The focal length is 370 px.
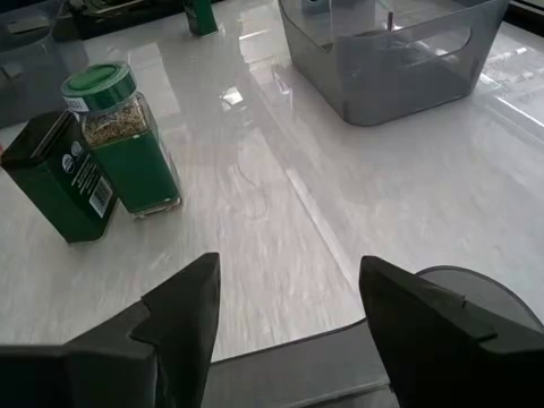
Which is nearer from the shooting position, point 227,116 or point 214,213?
point 214,213

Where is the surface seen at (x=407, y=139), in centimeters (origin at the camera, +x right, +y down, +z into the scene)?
(11.1, -5.3, 30.6)

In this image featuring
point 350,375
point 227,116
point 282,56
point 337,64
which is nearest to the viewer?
point 350,375

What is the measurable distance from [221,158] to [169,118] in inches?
4.01

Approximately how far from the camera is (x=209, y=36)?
530mm

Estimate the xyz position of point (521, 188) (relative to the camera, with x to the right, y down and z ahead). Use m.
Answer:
(0.169, -0.010, 0.253)

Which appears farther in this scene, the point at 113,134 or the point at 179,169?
the point at 179,169

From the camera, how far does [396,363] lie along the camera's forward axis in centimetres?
8.6

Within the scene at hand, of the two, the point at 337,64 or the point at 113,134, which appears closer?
the point at 113,134

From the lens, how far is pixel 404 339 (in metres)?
0.08

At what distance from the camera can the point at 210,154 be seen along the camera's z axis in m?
0.33

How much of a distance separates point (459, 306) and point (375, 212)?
188mm

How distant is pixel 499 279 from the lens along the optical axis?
0.21 metres

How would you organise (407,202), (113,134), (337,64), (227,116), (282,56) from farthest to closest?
(282,56) → (227,116) → (337,64) → (407,202) → (113,134)

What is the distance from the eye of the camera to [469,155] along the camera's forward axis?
28.3 centimetres

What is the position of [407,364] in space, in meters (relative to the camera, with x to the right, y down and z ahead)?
(0.030, 0.035, 0.081)

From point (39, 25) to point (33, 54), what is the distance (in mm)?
294

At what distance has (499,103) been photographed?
321 millimetres

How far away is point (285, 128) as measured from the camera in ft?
1.12

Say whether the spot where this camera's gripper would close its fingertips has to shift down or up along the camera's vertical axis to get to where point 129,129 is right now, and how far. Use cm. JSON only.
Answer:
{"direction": "up", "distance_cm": 6.8}

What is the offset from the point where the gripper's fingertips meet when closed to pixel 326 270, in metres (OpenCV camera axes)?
(0.028, 0.023, 0.121)

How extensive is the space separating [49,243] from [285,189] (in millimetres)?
192

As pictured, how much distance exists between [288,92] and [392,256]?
224mm

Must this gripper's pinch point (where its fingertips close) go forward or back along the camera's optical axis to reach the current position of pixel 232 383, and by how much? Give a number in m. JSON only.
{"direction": "forward", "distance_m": 0.081}

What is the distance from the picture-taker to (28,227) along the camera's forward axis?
30.1 cm

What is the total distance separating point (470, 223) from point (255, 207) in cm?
14.5

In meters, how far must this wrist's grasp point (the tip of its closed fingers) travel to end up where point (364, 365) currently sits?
0.11
